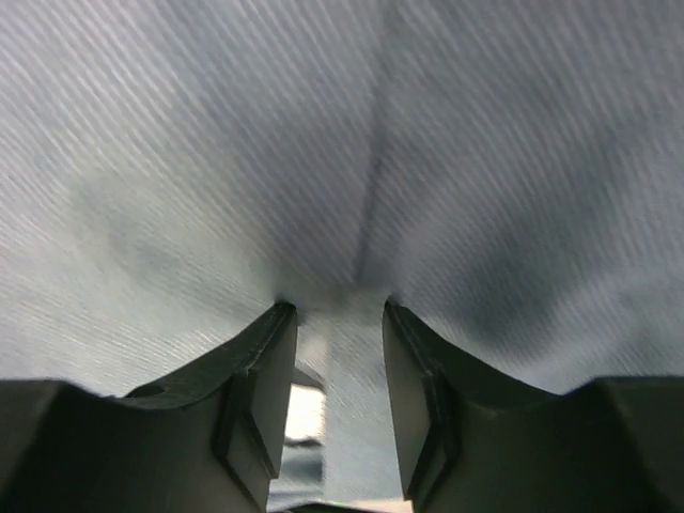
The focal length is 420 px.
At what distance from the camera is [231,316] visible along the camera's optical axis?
0.151m

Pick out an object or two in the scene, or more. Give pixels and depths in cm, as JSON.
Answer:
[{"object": "pillowcase", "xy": [513, 160], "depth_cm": 10.1}]

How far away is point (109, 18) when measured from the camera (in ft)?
0.275

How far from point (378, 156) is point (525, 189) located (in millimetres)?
39

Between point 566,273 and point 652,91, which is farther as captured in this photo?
point 566,273

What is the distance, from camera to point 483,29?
0.081 metres

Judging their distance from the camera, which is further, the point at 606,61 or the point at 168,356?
the point at 168,356

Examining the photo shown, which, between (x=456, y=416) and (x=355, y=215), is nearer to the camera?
(x=456, y=416)

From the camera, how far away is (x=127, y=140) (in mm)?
103

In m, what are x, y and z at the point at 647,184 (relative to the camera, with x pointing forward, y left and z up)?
(0.103, -0.076, 0.018)

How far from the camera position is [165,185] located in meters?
0.112

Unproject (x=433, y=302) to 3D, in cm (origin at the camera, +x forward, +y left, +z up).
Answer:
(14.0, -3.1, -1.6)

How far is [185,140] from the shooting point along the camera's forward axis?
10.2 cm

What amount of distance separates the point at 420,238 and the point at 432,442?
0.060 meters

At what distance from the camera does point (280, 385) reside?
0.378 ft

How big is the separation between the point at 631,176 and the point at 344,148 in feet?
0.232

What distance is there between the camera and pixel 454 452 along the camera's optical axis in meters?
0.062

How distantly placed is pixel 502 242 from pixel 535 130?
34 millimetres
